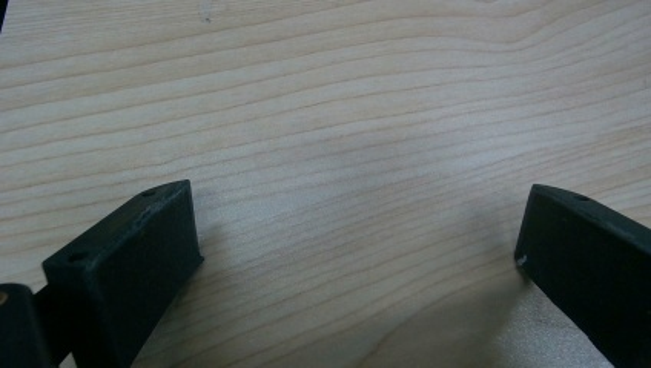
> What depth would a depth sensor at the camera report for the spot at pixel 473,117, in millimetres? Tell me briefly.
122 millimeters or so.
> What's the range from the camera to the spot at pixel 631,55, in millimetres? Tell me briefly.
About 135 millimeters.
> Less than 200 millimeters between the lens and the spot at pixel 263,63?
Yes.
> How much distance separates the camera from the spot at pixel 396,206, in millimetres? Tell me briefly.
Estimated at 107 millimeters.
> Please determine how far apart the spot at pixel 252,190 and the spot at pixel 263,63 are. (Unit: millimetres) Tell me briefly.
Around 55 millimeters.
